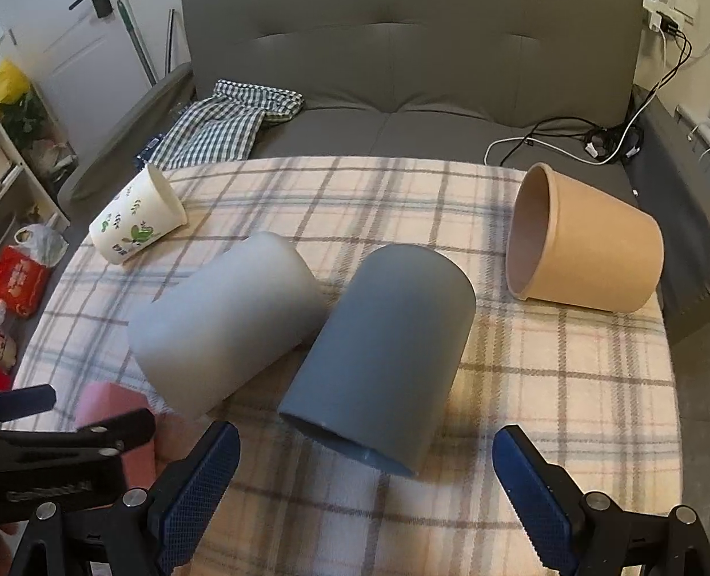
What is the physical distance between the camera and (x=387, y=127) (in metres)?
0.744

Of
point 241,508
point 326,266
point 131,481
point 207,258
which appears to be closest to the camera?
point 131,481

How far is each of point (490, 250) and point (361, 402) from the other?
0.174m

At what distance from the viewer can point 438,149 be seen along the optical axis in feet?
2.211

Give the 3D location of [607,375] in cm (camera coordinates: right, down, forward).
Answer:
(16.6, 5.3, 18.2)

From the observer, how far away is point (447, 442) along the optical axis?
0.578 ft

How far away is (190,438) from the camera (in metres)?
0.192

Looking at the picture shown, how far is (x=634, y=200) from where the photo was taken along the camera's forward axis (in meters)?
0.561

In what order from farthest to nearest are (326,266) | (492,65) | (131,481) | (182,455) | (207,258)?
(492,65) → (207,258) → (326,266) → (182,455) → (131,481)

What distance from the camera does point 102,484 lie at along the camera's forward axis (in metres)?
0.093

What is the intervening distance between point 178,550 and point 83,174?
0.902 meters

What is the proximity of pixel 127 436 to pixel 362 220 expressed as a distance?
0.744 feet

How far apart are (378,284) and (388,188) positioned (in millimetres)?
165

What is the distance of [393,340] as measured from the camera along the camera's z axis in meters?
0.144

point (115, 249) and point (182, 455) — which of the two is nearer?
point (182, 455)

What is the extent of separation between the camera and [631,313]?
205 millimetres

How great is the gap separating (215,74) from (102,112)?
841 millimetres

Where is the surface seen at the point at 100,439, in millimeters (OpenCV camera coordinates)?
(-108, 59, 109)

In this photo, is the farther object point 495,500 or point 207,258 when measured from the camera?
point 207,258

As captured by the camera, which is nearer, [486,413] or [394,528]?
[394,528]

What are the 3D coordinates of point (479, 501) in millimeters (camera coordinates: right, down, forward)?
(66, 112, 154)

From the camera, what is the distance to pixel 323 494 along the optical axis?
0.547 ft

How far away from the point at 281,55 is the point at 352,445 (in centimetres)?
91.8
